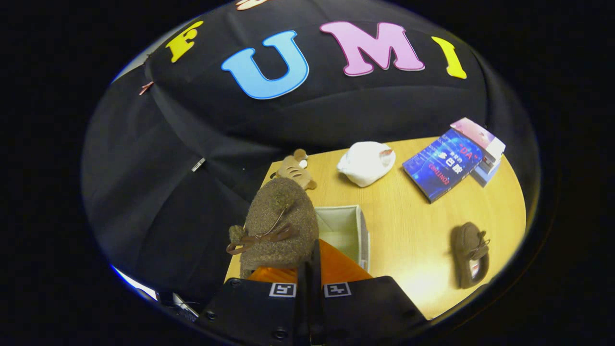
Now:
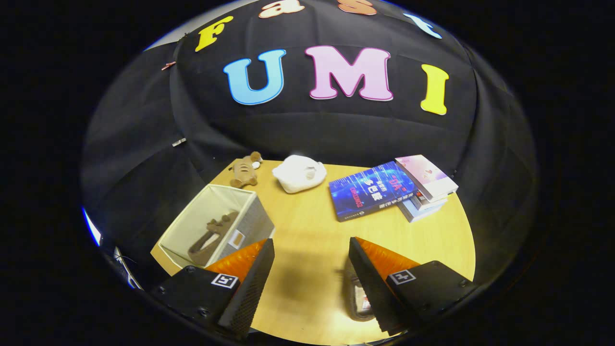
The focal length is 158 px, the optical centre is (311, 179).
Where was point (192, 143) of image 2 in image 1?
[213, 161]
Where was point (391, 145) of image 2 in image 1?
[436, 112]
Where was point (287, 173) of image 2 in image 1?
[357, 165]
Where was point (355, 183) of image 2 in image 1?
[430, 159]
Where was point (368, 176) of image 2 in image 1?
[439, 148]
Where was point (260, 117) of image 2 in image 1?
[289, 110]
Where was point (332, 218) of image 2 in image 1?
[422, 202]
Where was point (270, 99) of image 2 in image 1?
[297, 85]
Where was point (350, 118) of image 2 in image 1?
[392, 92]
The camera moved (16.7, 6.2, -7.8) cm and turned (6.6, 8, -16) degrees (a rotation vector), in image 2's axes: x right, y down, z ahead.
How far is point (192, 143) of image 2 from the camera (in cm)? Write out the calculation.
Same point in image 1: (213, 161)
Lens distortion: too large to triangulate
Estimated depth ~ 84.3 cm
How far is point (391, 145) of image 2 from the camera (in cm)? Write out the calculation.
Same point in image 1: (436, 112)
Lens distortion: too large to triangulate
Estimated depth ~ 67.5 cm
